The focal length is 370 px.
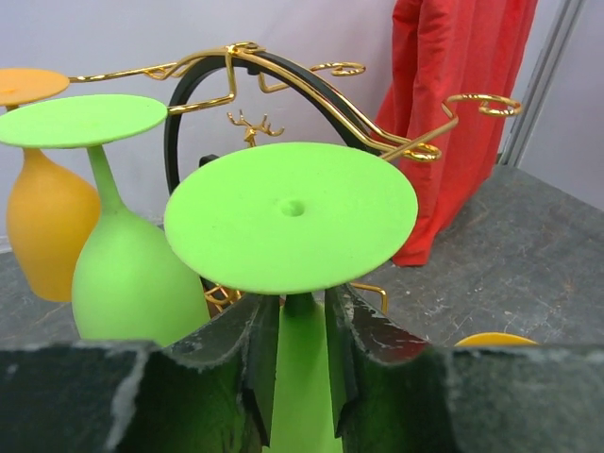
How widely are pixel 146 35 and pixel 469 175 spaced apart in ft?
1.505

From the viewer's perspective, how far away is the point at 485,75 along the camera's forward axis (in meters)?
0.460

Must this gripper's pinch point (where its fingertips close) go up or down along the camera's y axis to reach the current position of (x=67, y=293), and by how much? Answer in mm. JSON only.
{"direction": "down", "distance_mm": 35}

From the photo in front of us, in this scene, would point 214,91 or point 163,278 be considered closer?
point 163,278

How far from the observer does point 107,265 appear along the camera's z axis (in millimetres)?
200

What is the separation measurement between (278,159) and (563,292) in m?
0.518

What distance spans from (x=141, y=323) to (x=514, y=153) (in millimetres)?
901

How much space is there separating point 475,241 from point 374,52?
33.5 cm

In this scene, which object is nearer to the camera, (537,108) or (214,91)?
(214,91)

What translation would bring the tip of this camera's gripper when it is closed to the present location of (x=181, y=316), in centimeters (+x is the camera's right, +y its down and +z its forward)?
(-7.1, 3.4, 6.6)

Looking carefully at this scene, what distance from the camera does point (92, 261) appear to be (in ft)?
0.666

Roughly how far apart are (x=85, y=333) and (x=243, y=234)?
6.49 inches

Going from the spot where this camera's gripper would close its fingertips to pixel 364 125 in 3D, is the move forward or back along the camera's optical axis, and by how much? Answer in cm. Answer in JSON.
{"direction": "forward", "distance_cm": 5.3}

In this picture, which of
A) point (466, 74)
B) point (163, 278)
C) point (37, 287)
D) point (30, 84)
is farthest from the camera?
point (466, 74)

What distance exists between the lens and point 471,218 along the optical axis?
63.5 cm

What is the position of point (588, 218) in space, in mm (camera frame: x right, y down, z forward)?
(507, -13, 658)

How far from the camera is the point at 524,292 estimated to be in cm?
48.6

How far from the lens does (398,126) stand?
47.8cm

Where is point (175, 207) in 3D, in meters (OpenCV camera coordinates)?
(-0.040, -0.006, 0.111)

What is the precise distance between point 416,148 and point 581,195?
74.7 centimetres

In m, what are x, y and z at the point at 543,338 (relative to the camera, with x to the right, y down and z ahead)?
(0.273, 0.131, 0.423)

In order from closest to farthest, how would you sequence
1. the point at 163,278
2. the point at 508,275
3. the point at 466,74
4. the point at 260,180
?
the point at 260,180 < the point at 163,278 < the point at 466,74 < the point at 508,275

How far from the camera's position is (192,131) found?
52.3cm

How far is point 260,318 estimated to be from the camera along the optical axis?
99 millimetres

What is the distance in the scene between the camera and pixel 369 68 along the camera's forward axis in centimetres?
57.7

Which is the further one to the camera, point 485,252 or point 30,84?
point 485,252

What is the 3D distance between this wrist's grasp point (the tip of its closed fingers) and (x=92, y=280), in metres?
0.128
